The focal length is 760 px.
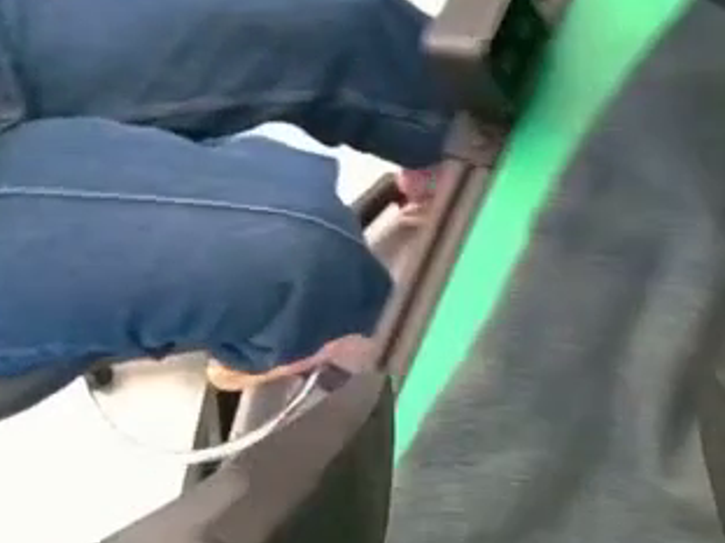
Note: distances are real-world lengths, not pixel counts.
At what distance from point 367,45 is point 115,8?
235mm

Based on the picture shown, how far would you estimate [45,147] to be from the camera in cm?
65.2

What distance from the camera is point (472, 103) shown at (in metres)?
0.306

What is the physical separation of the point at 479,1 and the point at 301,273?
337 mm

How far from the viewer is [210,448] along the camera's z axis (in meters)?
1.138

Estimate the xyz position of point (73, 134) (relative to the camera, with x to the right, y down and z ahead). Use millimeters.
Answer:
(-235, -113, 665)

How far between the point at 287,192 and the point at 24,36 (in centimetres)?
27.5

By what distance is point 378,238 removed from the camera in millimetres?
1294

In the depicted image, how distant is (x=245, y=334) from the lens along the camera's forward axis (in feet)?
2.013

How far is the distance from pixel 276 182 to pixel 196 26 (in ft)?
0.628

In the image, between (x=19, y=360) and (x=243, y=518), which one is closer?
(x=243, y=518)

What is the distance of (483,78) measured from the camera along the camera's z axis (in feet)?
0.941

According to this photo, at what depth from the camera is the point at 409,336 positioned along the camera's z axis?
0.993 ft

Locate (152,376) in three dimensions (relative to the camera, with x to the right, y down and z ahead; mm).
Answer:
(-349, 180, 1338)

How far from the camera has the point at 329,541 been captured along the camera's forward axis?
0.073 meters

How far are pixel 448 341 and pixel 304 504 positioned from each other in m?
0.229

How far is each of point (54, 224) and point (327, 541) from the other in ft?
1.947

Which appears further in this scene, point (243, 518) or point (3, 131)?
point (3, 131)

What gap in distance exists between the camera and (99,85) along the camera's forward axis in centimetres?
70.4

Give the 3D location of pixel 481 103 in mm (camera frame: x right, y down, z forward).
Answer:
(49, -68, 304)
